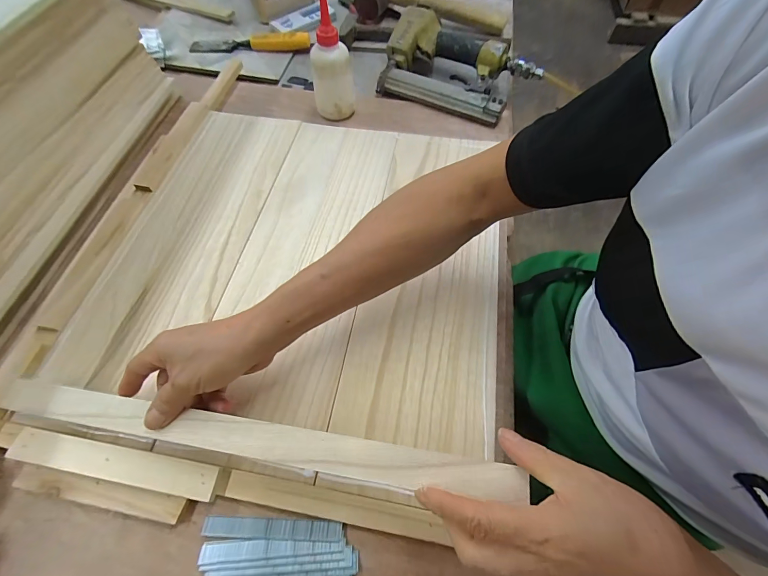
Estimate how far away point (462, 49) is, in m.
0.535
